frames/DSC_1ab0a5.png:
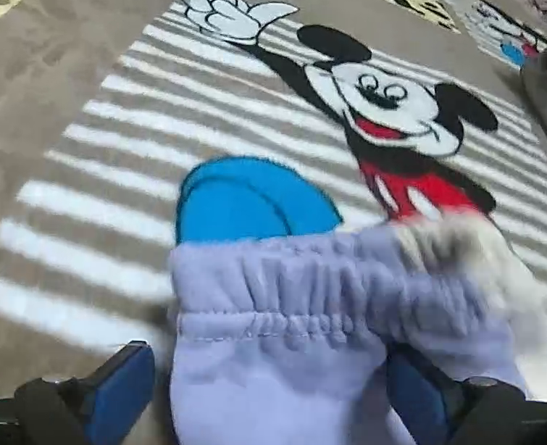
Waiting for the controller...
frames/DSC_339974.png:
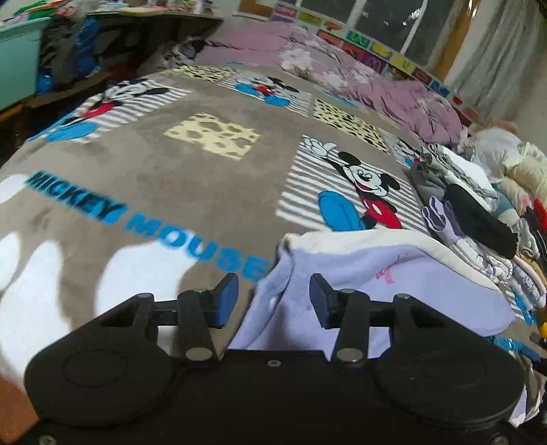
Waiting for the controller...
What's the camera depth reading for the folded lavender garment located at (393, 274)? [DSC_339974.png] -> 293 millimetres
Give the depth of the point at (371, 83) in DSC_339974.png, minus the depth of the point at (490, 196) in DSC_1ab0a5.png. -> 937 millimetres
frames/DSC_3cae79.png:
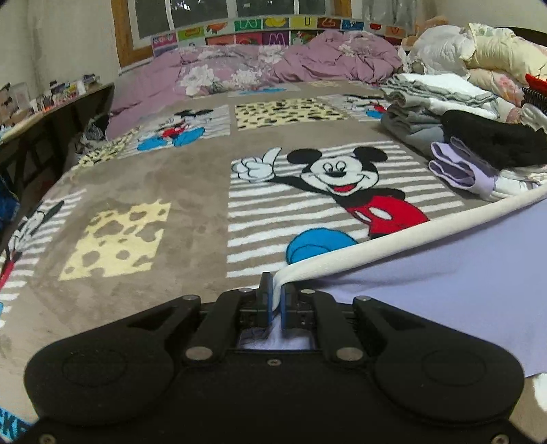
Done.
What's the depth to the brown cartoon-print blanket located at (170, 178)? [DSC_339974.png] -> 294 millimetres
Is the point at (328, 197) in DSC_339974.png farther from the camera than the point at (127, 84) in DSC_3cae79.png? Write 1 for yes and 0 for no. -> 0
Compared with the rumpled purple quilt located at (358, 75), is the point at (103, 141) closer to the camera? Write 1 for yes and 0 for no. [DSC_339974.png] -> 1
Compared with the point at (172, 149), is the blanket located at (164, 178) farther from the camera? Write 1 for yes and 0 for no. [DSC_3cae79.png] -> 0
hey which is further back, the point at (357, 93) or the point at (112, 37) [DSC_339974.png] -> the point at (357, 93)
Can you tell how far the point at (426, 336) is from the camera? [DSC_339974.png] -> 61 millimetres
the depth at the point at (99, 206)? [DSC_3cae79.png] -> 328 millimetres
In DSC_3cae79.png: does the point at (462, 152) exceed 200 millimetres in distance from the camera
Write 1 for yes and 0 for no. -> 1
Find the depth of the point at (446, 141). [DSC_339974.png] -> 1191 millimetres
